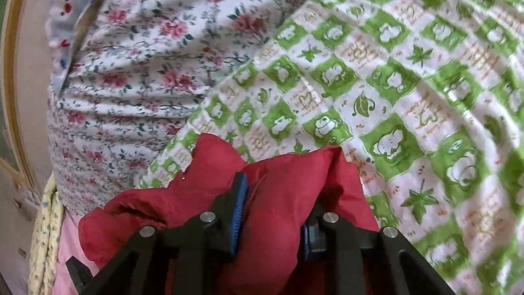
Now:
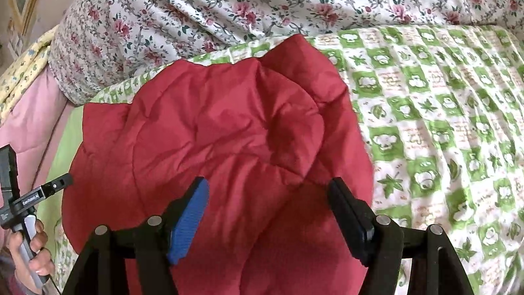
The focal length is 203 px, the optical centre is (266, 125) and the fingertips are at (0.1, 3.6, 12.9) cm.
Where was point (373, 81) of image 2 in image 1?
[339, 68]
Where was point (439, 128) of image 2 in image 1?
[449, 77]
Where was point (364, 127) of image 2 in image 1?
[356, 140]
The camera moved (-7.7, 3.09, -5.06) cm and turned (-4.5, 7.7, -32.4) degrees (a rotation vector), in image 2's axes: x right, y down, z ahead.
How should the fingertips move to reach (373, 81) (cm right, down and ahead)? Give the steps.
Same point in image 1: (339, 68)
Lens distortion: too large to triangulate
Depth ~ 25.4 cm
Right of the camera ~ 15.2 cm
Down from the camera ~ -6.2 cm
From the fingertips = (right, down, depth) - fingertips = (15.2, -6.2, 25.4) - (0.1, 3.6, 12.9) = (15.1, -9.8, 12.5) cm
Would closing now pinch that exact spot? no
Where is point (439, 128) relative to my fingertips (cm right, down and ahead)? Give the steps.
Same point in image 1: (449, 77)
Lens distortion: too large to triangulate
Depth ~ 18.1 cm
Right of the camera ~ 21.1 cm
Down from the camera ~ 0.3 cm
From the fingertips = (right, down, depth) - fingertips = (21.1, 0.3, 18.1) - (0.1, 3.6, 12.9) = (21.0, -3.3, 5.2) cm
Would closing now pinch that exact spot? no
